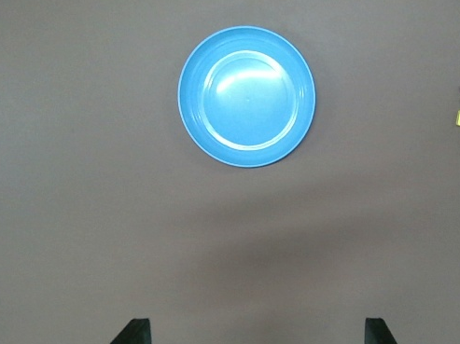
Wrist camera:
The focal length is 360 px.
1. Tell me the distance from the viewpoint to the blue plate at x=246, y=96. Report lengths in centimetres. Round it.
Roughly 54 centimetres from the viewpoint.
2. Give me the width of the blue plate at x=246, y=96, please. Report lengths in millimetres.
I'd put it at 198 millimetres.
